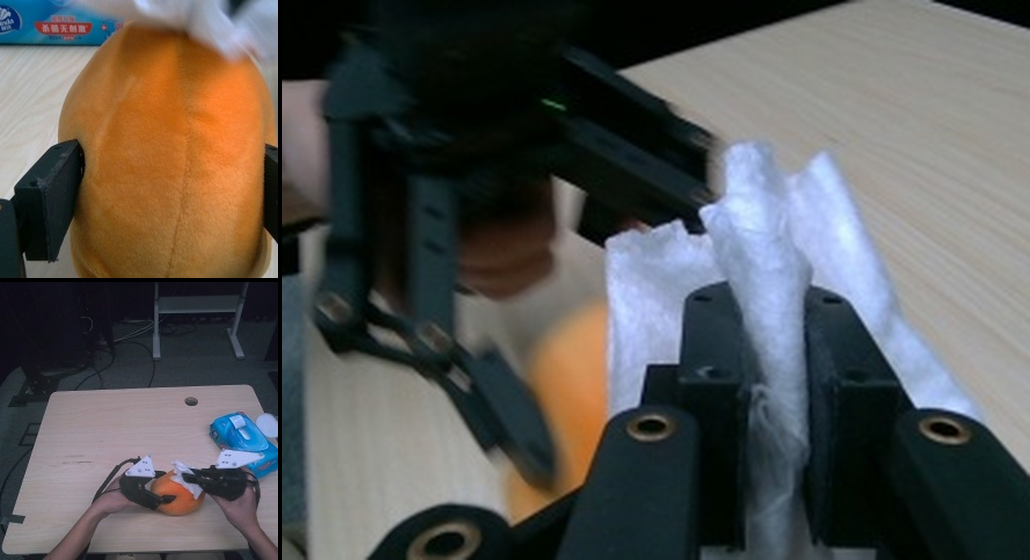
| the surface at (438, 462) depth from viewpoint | 10.0 inches |
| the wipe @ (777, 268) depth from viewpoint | 3.7 inches |
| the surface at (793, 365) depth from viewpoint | 3.5 inches |
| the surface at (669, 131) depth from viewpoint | 7.6 inches |
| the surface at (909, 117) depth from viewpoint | 16.4 inches |
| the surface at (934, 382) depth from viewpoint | 3.8 inches |
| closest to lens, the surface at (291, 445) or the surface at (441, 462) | the surface at (441, 462) |
